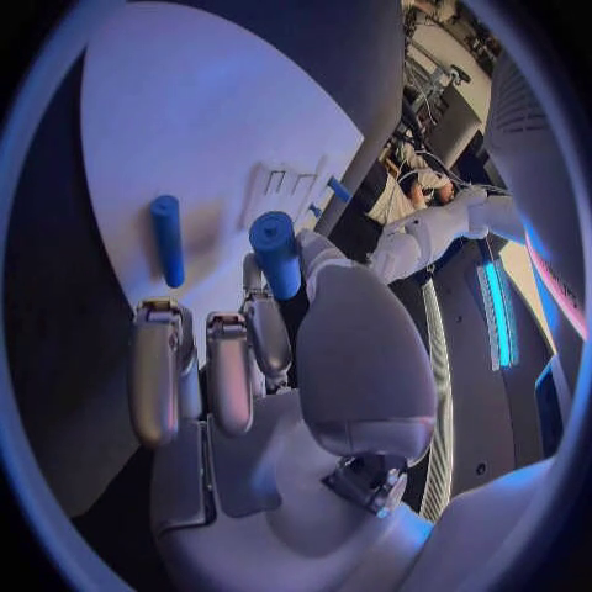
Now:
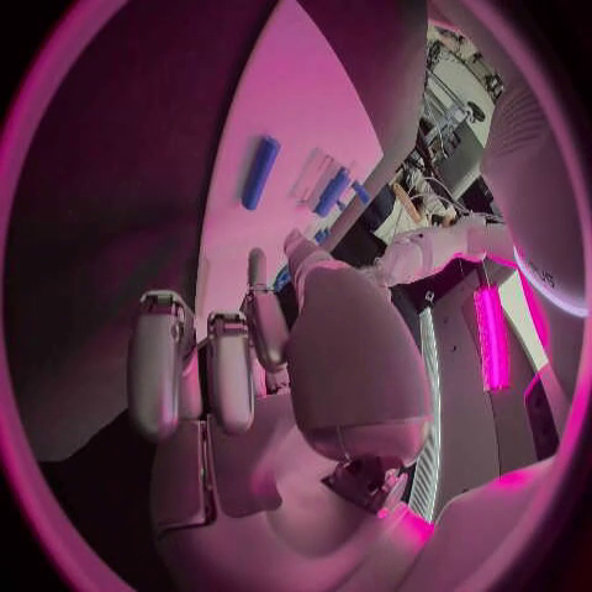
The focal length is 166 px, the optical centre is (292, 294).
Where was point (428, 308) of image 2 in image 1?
[430, 280]
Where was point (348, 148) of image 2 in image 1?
[310, 145]
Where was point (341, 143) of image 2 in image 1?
[296, 143]
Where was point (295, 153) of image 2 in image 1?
[223, 187]
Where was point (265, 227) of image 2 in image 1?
[218, 274]
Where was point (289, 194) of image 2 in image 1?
[236, 230]
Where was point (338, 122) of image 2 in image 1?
[282, 119]
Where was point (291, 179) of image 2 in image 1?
[232, 215]
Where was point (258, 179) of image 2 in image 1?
[166, 259]
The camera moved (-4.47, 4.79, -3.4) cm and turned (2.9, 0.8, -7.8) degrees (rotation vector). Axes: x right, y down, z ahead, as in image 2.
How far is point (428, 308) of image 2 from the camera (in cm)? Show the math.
Same point in image 1: (430, 280)
Lens distortion: too large to triangulate
Depth by eye ~ 247.0 cm
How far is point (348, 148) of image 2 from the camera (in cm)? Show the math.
Same point in image 1: (310, 145)
Lens distortion: too large to triangulate
Depth by eye ~ 19.4 cm
